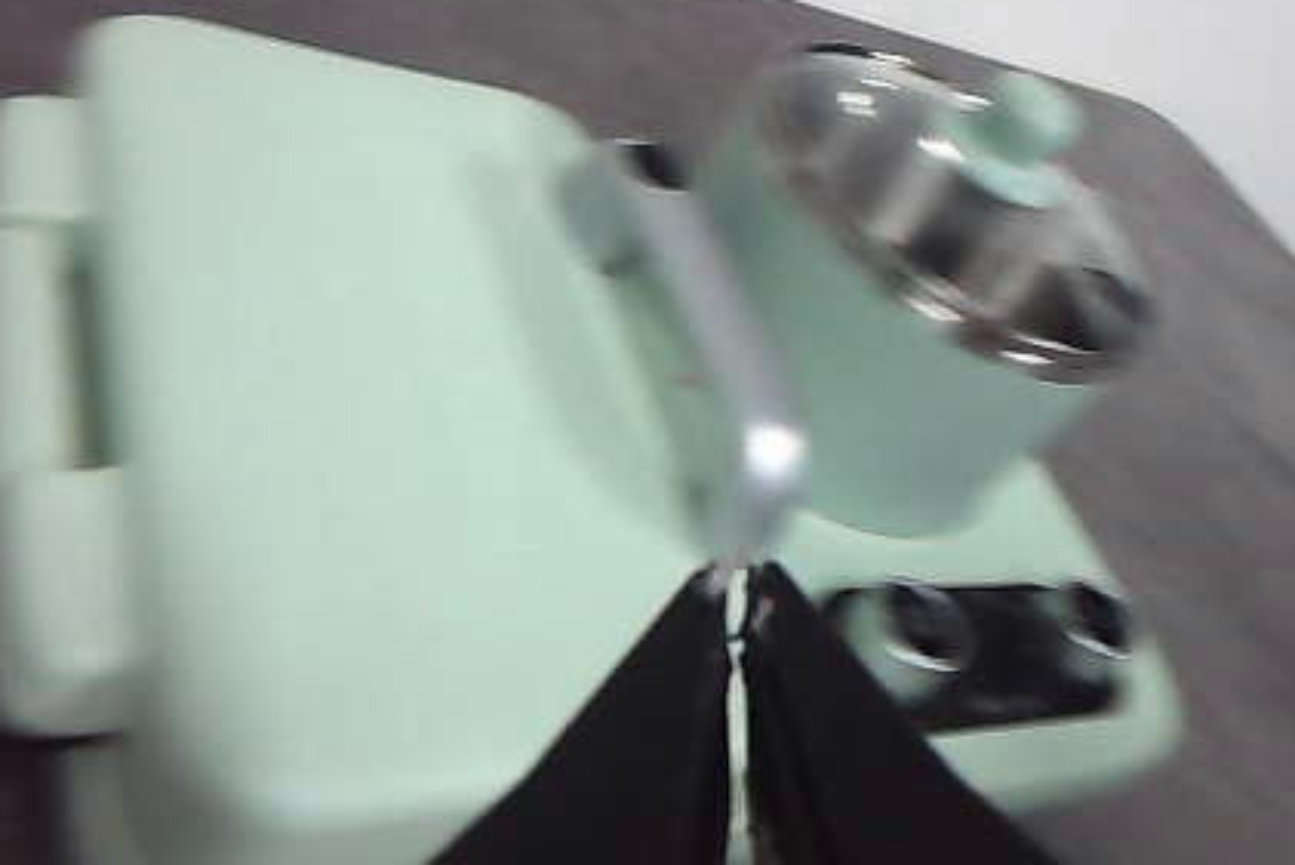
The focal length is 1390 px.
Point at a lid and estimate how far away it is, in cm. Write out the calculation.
Pixel: (936, 180)
Opposite edges: (825, 48), (1133, 339)
Apparent span = sqrt((1133 - 825)^2 + (339 - 48)^2) = 424 px
Actual span: about 14.7 cm
Distance = focal length * actual span / apparent span = 1390 * 14.7 / 424 = 48.2 cm
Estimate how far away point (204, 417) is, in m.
0.309
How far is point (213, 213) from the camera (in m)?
0.358
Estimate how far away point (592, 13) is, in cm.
76.5
